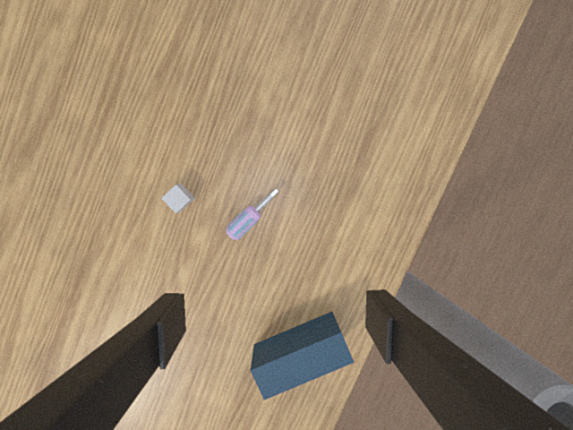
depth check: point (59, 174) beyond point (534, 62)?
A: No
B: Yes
A: No
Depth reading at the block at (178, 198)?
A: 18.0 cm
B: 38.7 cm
B: 38.7 cm
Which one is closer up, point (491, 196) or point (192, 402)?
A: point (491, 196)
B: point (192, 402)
B: point (192, 402)
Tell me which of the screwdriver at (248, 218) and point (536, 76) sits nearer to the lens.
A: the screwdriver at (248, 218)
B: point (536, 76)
A: the screwdriver at (248, 218)
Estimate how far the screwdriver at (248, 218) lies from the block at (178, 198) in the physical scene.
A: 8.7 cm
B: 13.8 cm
A: 8.7 cm
